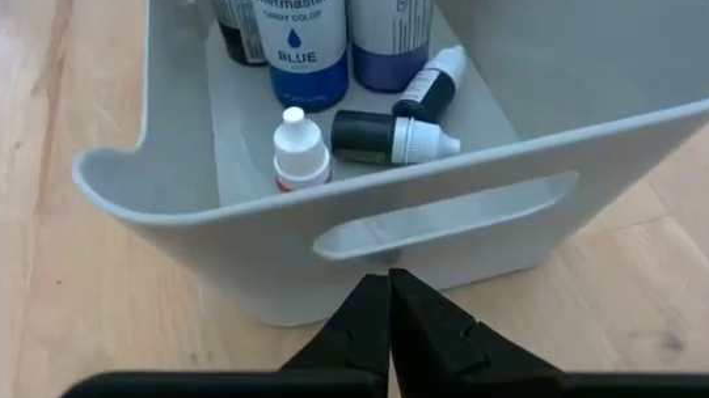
Operator: Which object lies further away from the lens, the spot at x=374, y=71 or the spot at x=330, y=202? Reply in plain English.
Robot: The spot at x=374, y=71, by depth.
Operator: Say whether the spot at x=594, y=314 sits closer to the lens than the spot at x=526, y=113 does.
Robot: Yes.
Operator: What's the z-distance of the spot at x=638, y=267 from the camera? Reply in plain English.
Robot: Roughly 14.7 cm.
Operator: Could you tell me how far apart the spot at x=526, y=113 and the spot at x=410, y=0 really are? Reply in plain English.
Robot: roughly 6.3 cm
Operator: Let me know the depth of the spot at x=410, y=0. Reply in plain English.
Robot: Close to 16.1 cm.
Operator: What's the distance from my viewpoint to the spot at x=77, y=279? Reply in plain English.
Robot: Maybe 15.1 cm.
